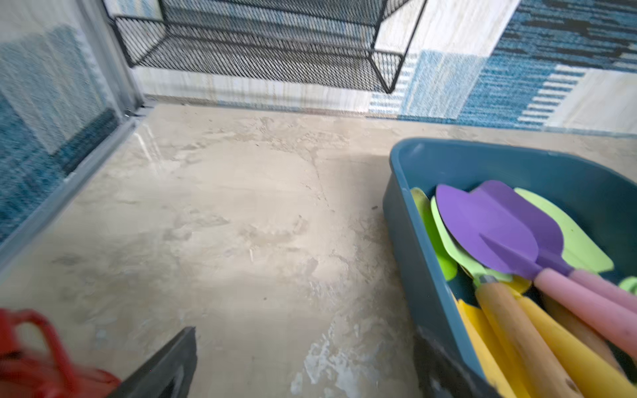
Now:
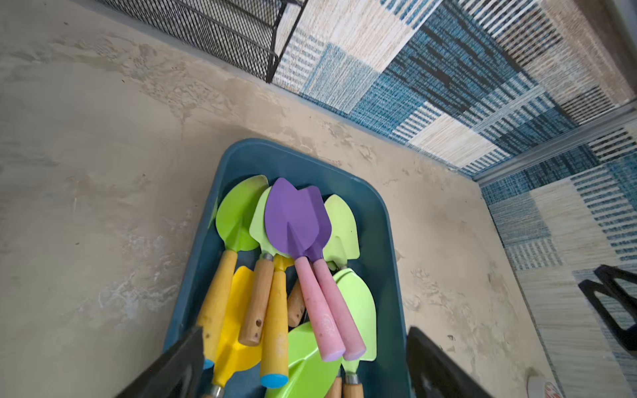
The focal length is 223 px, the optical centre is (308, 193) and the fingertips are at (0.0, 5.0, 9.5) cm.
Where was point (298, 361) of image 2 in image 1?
out of view
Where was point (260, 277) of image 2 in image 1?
[503, 310]
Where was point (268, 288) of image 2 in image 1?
[531, 325]
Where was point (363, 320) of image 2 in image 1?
out of view
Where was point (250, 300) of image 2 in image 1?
[516, 348]
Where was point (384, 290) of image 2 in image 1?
out of view
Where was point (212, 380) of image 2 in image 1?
out of view
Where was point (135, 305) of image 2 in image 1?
[350, 376]
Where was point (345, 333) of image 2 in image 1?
out of view
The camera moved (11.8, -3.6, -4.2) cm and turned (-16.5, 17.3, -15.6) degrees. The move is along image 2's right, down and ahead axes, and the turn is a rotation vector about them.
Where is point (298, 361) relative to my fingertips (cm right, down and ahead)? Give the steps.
In image 1: out of view, so can't triangulate
Depth by eye ≈ 25.1 cm
Right of the camera ≈ -1.2 cm
Down from the camera ≈ 17.8 cm
Offset = (right, down, depth) − fingertips = (-1.2, 17.8, 25.1) − (0.0, 5.0, 9.5) = (-1.2, 12.8, 15.6) cm
Is that point where the fingertips would close? no
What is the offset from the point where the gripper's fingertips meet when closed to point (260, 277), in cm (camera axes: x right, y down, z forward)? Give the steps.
In image 1: (503, 310)
Lens distortion: small
With the camera's turn undone = (503, 310) rotated by (16.5, -17.3, 15.6) degrees = (374, 253)
Parallax in x = 374 − 260 = 114 px
Pixels from centre = 374 − 308 = 66 px
Depth = (focal length × move right − pixels from centre × move ahead) / parallax = (223 × 11.8 − 66 × (-4.2)) / 114 = (2631.4 − (-277.2)) / 114 = 2908.6 / 114 = 25.5 cm
Right of the camera ≈ -5.5 cm
Down from the camera ≈ 9.0 cm
Offset = (right, down, depth) − fingertips = (-5.5, 9.0, 25.5) − (0.0, 5.0, 9.5) = (-5.5, 4.0, 16.0) cm
Is that point where the fingertips would close? no
